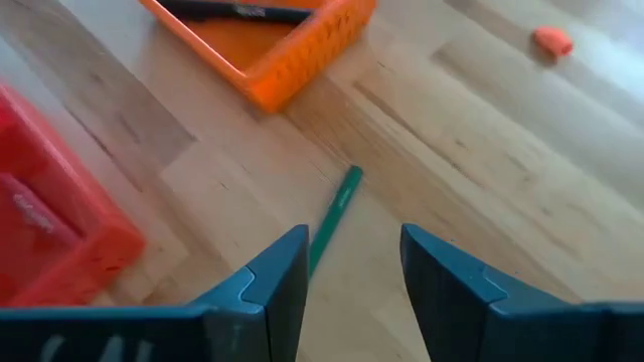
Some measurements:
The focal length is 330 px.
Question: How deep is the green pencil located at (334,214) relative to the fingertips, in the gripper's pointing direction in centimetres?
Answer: 6.0 centimetres.

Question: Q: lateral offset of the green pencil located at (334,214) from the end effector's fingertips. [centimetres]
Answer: 0.8 centimetres left.

